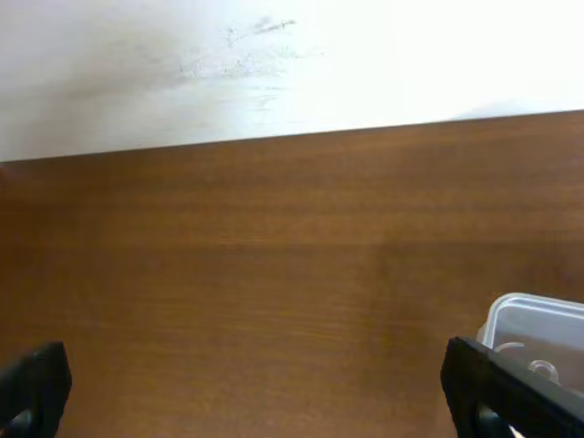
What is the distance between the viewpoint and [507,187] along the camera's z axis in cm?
43.6

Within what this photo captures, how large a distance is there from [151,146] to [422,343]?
0.44 meters

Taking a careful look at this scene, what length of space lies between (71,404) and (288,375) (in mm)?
263

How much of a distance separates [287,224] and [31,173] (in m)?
0.44

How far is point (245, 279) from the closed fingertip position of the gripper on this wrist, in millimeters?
366

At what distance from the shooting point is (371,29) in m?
0.37

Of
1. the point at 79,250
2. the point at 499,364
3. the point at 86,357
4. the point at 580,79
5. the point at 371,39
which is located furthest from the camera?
the point at 79,250

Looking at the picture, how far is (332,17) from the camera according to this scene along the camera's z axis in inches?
13.96

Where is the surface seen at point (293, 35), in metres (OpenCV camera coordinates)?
(0.001, -0.174, 0.375)

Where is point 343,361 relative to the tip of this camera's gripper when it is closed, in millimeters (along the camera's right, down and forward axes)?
(60, 109, 305)

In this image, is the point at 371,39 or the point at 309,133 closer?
the point at 371,39

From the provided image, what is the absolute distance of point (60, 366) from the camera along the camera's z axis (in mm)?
87

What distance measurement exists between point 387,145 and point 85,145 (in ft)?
1.42

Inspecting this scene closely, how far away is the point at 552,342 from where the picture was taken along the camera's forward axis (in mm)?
362

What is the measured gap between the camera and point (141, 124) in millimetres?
517

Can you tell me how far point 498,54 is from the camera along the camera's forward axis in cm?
38.7

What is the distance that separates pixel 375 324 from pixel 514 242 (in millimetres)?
161

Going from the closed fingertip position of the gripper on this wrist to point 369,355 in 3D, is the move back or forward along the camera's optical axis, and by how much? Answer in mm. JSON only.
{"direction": "forward", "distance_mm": 303}

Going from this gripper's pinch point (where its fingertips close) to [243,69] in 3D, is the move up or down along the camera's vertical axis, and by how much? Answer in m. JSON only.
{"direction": "up", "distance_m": 0.193}

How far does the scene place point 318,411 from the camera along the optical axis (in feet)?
1.27

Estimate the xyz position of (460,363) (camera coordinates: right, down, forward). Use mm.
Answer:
(38, 32, 92)

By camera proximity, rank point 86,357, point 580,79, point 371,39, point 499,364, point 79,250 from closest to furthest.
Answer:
point 499,364 < point 371,39 < point 580,79 < point 86,357 < point 79,250

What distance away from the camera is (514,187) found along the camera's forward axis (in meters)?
0.43

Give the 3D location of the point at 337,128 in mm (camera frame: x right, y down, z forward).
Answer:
(57, -115, 509)

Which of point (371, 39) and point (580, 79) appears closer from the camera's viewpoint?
point (371, 39)

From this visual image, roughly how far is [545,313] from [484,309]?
3.62 inches

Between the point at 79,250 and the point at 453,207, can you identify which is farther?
the point at 79,250
